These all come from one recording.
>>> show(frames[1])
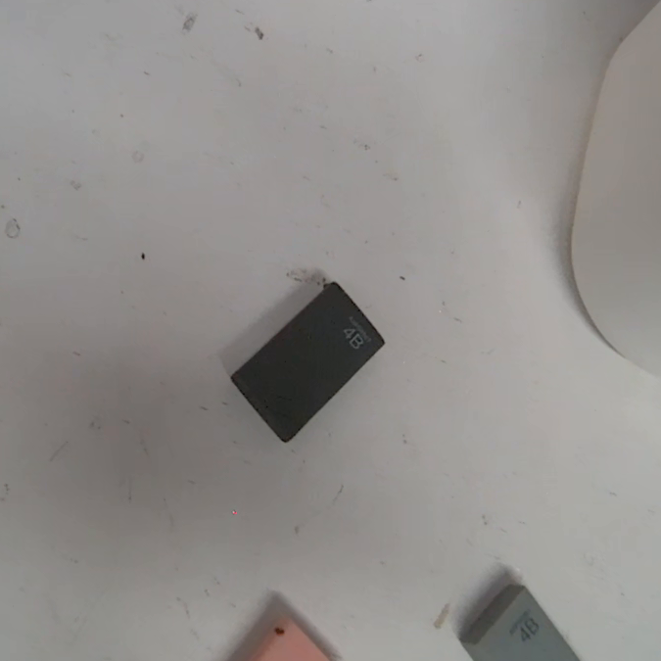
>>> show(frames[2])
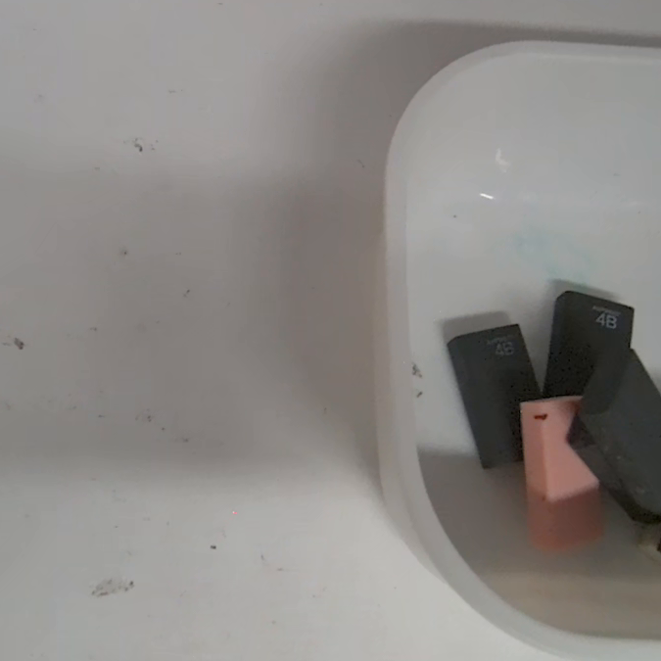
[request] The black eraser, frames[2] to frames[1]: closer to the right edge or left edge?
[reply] left edge
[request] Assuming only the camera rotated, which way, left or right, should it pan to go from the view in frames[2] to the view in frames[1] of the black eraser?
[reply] right
